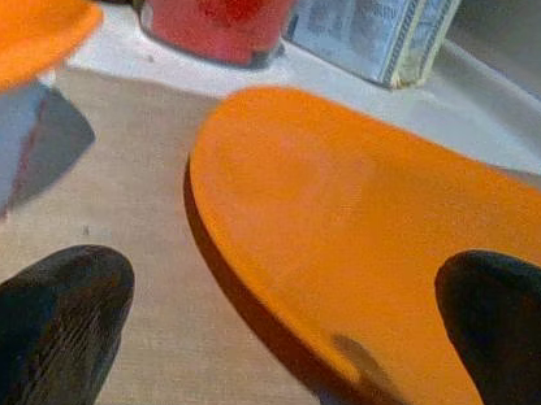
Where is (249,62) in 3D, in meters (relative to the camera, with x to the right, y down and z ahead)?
(-0.015, -0.098, 0.371)

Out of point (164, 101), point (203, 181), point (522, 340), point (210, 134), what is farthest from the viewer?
point (164, 101)

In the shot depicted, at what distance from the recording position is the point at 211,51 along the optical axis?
356 millimetres

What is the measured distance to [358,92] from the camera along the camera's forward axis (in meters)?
0.420

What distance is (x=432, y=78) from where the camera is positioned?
52.9 cm

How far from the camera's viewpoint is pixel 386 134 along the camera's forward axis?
1.001ft

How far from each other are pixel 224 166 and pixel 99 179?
5.0 cm

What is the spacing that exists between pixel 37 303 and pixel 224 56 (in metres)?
0.313

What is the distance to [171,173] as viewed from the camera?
216 mm

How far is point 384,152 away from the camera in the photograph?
0.292 metres

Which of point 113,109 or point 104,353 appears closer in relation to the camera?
point 104,353

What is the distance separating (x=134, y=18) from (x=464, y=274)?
36.1 cm

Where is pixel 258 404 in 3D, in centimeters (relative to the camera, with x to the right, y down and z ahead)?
(-0.3, 5.3, 13.4)

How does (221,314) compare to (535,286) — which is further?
(221,314)

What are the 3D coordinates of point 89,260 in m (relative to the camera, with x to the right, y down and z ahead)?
(-0.031, 0.010, 0.088)

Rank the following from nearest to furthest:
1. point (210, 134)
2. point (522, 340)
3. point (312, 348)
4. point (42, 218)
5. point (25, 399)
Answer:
point (25, 399), point (522, 340), point (312, 348), point (42, 218), point (210, 134)

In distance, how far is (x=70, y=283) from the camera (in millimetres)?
77

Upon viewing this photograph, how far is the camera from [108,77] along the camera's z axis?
0.281 metres

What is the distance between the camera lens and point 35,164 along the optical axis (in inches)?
7.53

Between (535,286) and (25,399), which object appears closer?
(25,399)

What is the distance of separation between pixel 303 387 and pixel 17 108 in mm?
169

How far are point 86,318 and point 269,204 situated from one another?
0.435 feet
